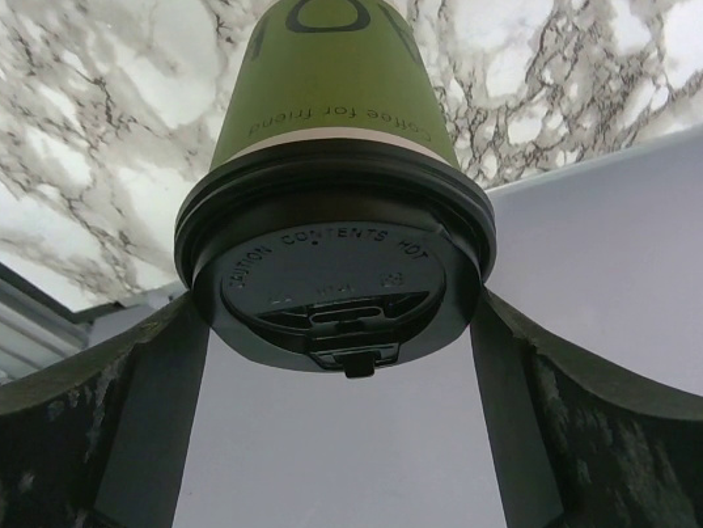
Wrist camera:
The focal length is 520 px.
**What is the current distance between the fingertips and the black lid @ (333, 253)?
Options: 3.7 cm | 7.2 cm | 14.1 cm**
3.7 cm

